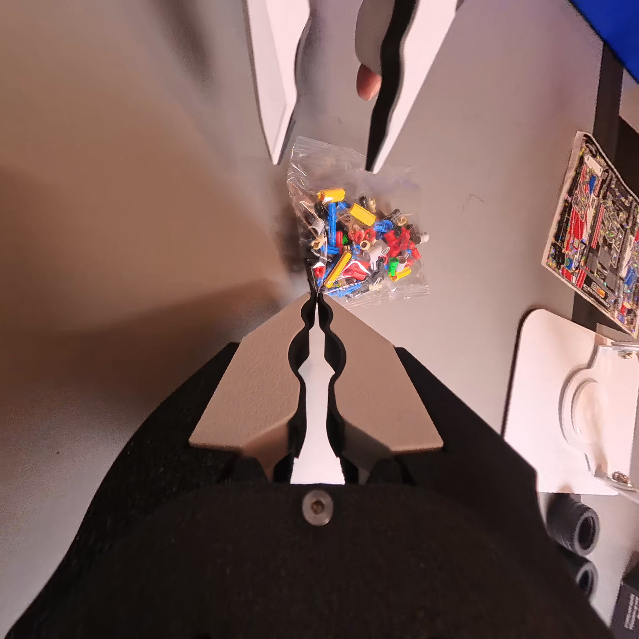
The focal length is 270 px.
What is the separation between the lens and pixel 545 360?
0.259 m

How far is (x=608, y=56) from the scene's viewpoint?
1.037 feet

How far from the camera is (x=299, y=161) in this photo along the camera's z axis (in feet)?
0.547

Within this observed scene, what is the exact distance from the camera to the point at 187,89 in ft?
0.487

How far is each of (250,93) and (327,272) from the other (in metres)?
0.118

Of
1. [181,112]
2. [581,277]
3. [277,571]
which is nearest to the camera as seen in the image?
[277,571]

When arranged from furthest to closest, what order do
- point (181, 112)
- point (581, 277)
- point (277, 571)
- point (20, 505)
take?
point (581, 277)
point (181, 112)
point (20, 505)
point (277, 571)

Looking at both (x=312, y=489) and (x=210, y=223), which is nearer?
(x=312, y=489)

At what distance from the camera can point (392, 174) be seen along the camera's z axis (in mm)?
199

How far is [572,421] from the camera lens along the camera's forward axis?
265 mm

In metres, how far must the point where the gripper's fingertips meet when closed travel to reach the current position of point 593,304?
0.337

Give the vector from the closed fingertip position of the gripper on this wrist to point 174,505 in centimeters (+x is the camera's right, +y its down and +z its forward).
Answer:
(-2.7, 4.9, -10.3)

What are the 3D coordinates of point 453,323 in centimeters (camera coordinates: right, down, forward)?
(11.0, 0.3, 22.0)

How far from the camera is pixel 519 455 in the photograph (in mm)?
63

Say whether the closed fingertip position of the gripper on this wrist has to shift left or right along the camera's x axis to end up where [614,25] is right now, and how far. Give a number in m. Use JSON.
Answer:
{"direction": "right", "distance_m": 0.324}

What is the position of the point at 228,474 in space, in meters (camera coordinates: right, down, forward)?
(-0.020, 0.034, 0.059)

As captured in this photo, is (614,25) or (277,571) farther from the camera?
(614,25)

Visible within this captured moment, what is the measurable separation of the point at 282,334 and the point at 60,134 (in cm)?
14.6

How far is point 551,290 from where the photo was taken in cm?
27.0

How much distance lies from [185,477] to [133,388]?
0.342ft

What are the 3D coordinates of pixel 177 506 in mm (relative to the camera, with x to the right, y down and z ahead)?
(-26, 35, 50)

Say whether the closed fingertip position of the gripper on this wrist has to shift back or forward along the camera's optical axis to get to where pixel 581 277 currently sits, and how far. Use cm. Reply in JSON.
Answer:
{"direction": "forward", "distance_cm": 13.6}

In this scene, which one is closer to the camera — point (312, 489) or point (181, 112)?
point (312, 489)

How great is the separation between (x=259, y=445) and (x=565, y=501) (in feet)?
1.159

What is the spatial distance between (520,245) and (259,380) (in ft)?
0.928

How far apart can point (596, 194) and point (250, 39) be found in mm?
395

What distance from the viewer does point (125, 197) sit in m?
0.137
